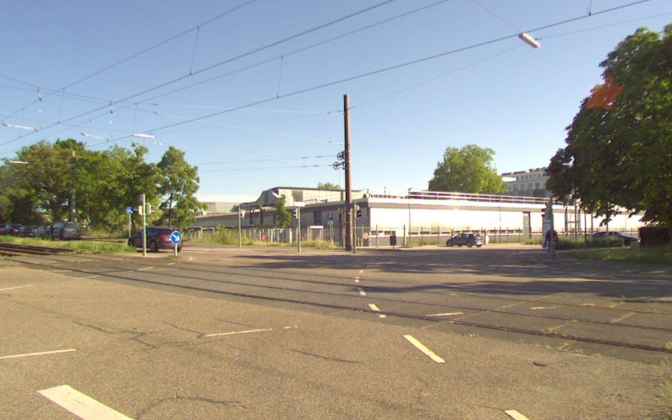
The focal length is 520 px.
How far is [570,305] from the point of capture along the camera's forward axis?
10.1 meters

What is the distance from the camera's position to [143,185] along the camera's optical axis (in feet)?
189

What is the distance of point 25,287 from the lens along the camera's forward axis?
14.8 metres

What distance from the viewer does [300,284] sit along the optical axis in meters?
14.8

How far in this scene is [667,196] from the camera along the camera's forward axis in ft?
93.8

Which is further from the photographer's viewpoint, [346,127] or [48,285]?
[346,127]

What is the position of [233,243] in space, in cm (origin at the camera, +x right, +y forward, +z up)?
(-924, 4741, -298)

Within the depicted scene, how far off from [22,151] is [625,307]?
80747 mm

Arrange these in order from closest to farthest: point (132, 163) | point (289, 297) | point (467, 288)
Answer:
1. point (289, 297)
2. point (467, 288)
3. point (132, 163)

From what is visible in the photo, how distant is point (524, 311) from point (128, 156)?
7248 cm

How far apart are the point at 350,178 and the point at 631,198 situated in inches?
727

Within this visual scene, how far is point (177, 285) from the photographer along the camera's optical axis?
48.8 feet

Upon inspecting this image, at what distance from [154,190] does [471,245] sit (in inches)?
1384

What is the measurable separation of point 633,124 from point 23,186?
246 feet

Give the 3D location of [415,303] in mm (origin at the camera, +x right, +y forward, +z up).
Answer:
(1629, 10518, -1858)

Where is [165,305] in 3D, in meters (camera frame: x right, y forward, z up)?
(-3.51, 10.82, -1.91)

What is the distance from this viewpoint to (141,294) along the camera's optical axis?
42.4 feet

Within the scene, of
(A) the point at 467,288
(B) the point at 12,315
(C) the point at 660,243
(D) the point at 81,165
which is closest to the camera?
(B) the point at 12,315

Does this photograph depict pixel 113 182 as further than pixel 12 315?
Yes

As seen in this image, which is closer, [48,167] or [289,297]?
[289,297]

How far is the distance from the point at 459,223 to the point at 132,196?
41566mm

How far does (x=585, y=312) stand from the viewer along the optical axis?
9.12 metres

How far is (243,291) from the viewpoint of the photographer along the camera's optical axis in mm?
13328
